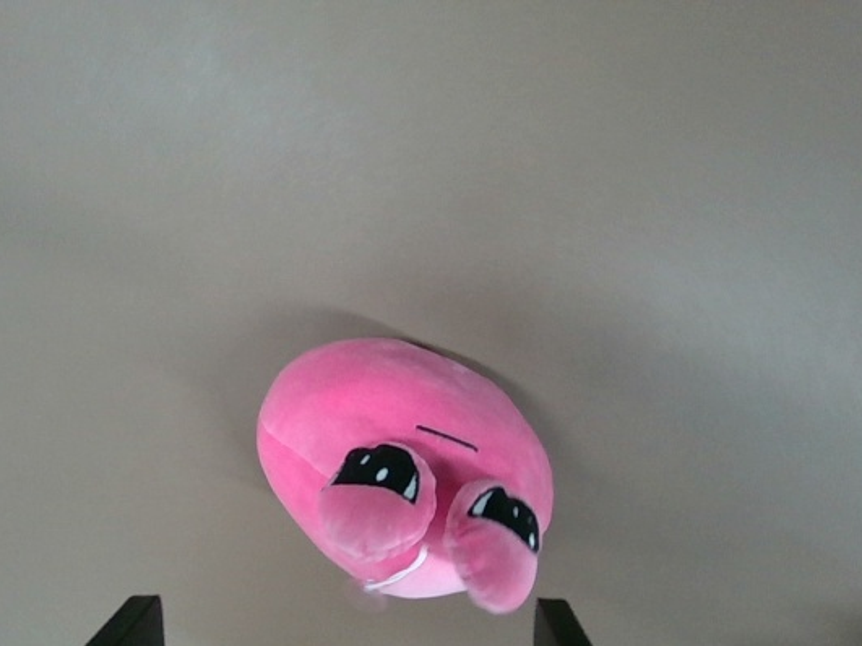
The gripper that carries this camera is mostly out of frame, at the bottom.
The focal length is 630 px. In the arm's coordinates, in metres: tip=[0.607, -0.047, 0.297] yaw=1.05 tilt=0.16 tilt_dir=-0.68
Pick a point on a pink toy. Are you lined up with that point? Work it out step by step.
Pink toy: at (400, 458)
Where the gripper would land: (373, 453)
Error right in the picture ~ 0.013 m
Error up in the picture ~ -0.002 m
Picture right, in the arm's axes = (cos(yaw), sin(yaw)) = (cos(1.05), sin(1.05)) = (0.498, 0.867)
Picture up, in the arm's axes = (-sin(yaw), cos(yaw)) = (-0.867, 0.498)
Move = error right * picture right + error up * picture up = 0.013 * (0.498, 0.867) + (-0.002) * (-0.867, 0.498) = (0.008, 0.010) m
Target = tip + move = (0.607, -0.047) + (0.008, 0.010) = (0.615, -0.037) m
Length of the move = sqrt(0.008**2 + 0.010**2) = 0.013 m
Lined up (within 0.02 m)? 0.013 < 0.02, so yes
